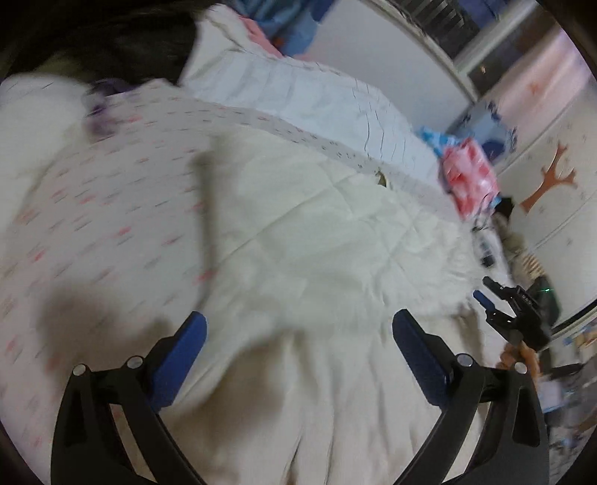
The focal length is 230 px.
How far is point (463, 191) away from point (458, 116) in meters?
0.548

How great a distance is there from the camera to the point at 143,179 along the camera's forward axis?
19.7cm

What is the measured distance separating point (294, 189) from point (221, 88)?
27.9 cm

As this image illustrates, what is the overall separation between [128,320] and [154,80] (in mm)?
334

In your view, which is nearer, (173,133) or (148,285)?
(148,285)

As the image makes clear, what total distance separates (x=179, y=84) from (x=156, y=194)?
22.9 centimetres

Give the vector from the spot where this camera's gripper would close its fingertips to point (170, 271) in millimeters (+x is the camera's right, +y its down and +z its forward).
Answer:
(-108, -16, 42)

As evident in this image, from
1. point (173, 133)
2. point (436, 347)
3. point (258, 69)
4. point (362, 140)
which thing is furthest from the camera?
point (362, 140)

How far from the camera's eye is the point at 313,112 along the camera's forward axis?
43.8 centimetres

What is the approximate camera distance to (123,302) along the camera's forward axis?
0.139 meters

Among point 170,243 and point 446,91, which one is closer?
point 170,243

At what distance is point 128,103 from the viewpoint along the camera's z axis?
0.201 metres

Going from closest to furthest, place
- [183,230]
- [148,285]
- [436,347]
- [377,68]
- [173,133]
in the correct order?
[436,347]
[148,285]
[183,230]
[173,133]
[377,68]

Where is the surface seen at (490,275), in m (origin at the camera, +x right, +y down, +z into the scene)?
(0.679, 0.091, 0.605)

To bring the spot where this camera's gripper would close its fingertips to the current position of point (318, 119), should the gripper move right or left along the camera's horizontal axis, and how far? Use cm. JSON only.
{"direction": "right", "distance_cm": 4.2}

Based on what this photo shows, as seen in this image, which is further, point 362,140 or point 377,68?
point 377,68

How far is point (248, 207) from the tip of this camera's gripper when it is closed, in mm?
129

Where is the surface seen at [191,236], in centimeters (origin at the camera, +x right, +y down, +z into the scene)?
(-10.0, -1.2, 20.0)

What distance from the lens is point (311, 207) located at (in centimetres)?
26.1

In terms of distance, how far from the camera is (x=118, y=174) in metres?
0.182

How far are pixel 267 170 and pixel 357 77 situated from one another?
73.2 cm

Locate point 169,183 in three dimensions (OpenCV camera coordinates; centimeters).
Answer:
(-13.9, -7.1, 21.3)

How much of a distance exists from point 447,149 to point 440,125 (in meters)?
0.268

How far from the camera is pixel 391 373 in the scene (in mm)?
214

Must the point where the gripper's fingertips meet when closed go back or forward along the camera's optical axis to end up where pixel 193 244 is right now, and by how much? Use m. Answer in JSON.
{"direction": "forward", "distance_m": 0.066}

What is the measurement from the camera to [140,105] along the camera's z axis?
0.700ft

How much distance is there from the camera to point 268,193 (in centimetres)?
24.0
